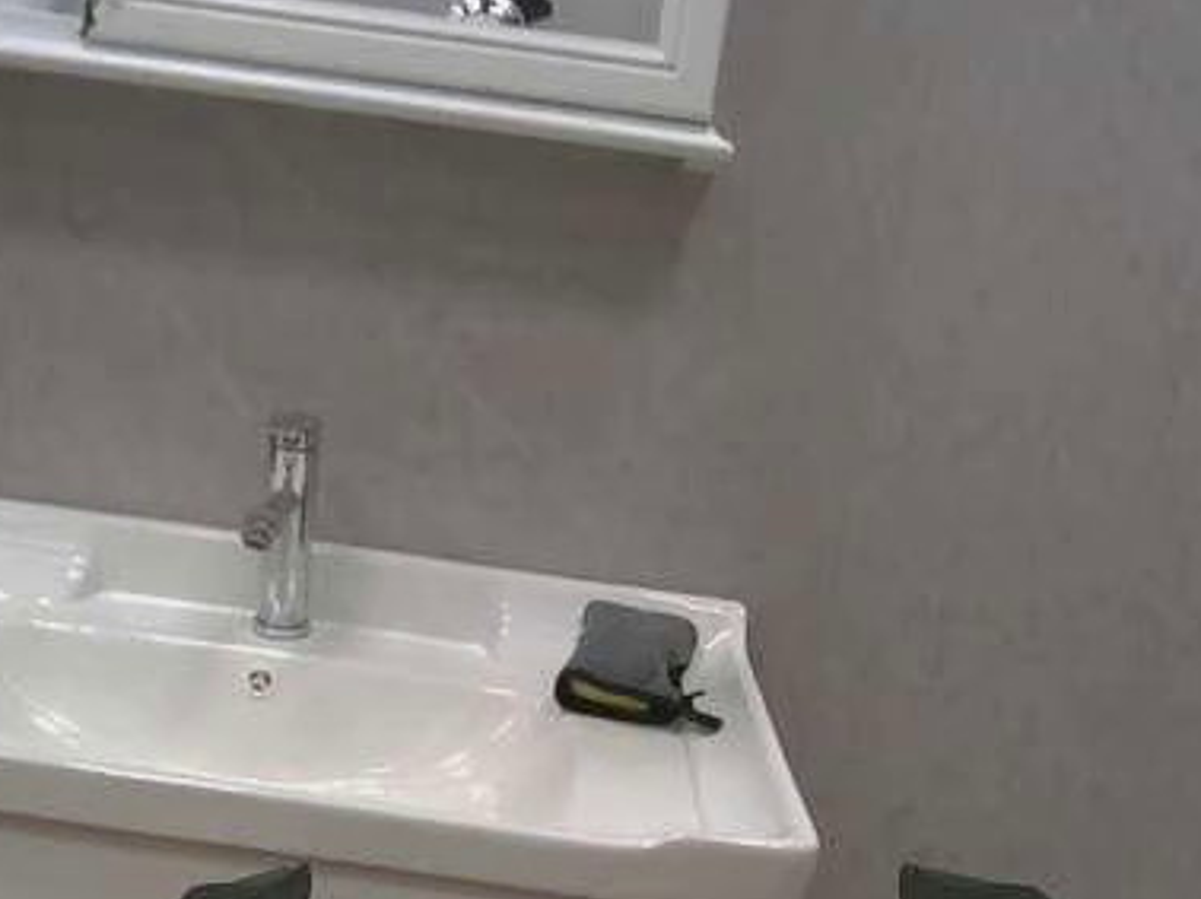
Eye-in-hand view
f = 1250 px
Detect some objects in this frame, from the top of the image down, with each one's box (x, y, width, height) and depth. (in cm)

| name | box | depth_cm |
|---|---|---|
| chrome faucet | [241, 413, 80, 229] | 100.2 |
| gray folded cloth | [556, 600, 165, 134] | 95.5 |

